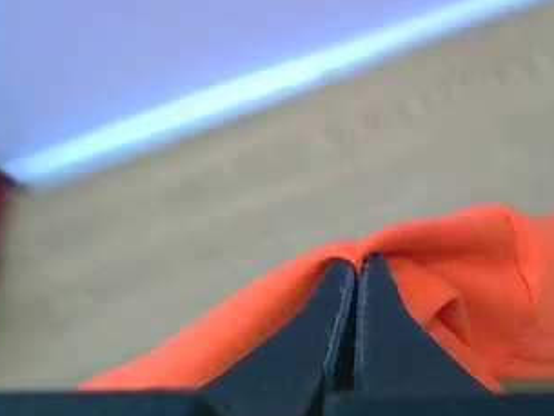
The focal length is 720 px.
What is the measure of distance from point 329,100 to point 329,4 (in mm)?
85

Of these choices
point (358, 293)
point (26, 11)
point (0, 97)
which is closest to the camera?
point (358, 293)

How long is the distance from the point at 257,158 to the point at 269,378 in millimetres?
570

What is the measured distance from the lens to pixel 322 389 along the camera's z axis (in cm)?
8.2

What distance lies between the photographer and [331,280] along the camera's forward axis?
128mm

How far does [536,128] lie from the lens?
526 millimetres

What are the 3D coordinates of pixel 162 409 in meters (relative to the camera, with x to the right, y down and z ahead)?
(-0.005, 0.010, 0.036)

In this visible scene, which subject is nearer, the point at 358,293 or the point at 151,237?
the point at 358,293

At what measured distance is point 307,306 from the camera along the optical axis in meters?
0.114

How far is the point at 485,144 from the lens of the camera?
543 millimetres

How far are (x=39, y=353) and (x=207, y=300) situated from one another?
0.180m

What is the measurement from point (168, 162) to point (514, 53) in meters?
0.340

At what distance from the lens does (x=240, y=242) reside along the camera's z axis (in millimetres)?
625

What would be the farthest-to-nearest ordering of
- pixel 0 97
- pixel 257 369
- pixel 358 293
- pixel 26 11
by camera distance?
pixel 0 97 > pixel 26 11 > pixel 358 293 > pixel 257 369

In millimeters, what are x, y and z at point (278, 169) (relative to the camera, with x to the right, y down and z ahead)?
(3, -34, 635)

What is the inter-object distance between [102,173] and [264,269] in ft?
0.761

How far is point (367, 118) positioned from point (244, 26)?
13.5cm

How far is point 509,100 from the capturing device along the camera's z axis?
0.546 metres

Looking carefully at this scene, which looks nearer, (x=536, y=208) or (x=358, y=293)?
(x=358, y=293)

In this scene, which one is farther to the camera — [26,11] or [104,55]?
[104,55]

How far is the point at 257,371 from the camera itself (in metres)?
0.089

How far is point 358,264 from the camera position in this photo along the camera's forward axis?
14.0cm

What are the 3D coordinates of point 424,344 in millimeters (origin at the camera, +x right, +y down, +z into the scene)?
(20, 18, 94)
